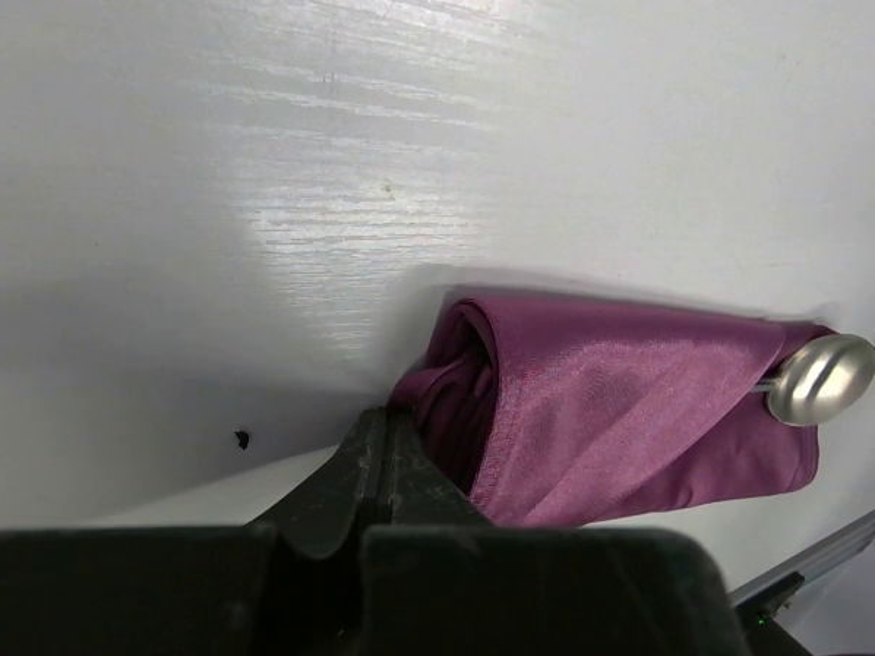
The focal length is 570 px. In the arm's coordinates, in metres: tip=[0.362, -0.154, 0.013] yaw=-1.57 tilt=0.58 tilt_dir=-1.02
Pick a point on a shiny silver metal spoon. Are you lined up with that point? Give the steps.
Shiny silver metal spoon: pixel (827, 374)
Spot straight below the gripper: (387, 421)
Offset right in the picture ≈ 0.205 m
Offset up in the picture ≈ -0.049 m (measured in the arm's xy plane; from this camera angle, the point appears above the landing spot)
Picture right, in the arm's axes = (cos(yaw), sin(yaw)) = (cos(-1.57), sin(-1.57)) = (0.001, -1.000)
Picture up, in the arm's axes = (-sin(yaw), cos(yaw)) = (1.000, 0.001)
Move = offset right × picture right + offset up × picture up = 0.205 × (0.001, -1.000) + (-0.049) × (1.000, 0.001) = (-0.049, -0.205) m
Goal = tip + move = (0.362, -0.154) + (-0.049, -0.205) = (0.313, -0.359) m
Distance to move = √((-0.049)² + (-0.205)²) = 0.211 m
Lined up (within 0.02 m)? 0.211 ≥ 0.02, so no
